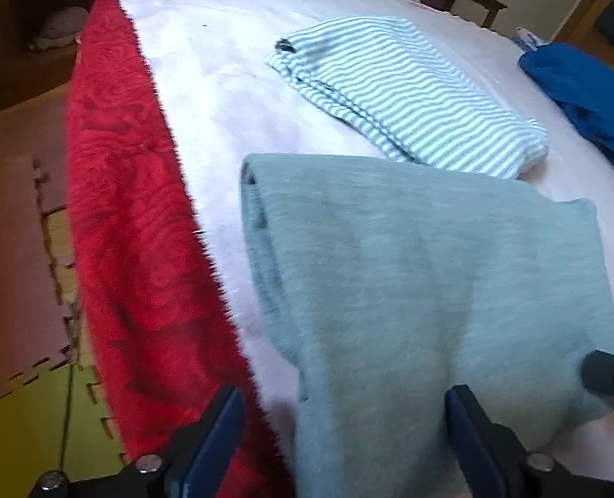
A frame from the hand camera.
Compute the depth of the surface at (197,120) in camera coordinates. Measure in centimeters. It's 20.6 centimeters away.
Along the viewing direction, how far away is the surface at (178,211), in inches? That's 6.6 inches.
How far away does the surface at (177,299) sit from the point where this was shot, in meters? Around 0.143 meters.
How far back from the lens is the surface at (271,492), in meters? The depth is 0.104 meters.
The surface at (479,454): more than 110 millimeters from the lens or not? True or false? false
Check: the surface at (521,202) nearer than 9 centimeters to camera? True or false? false
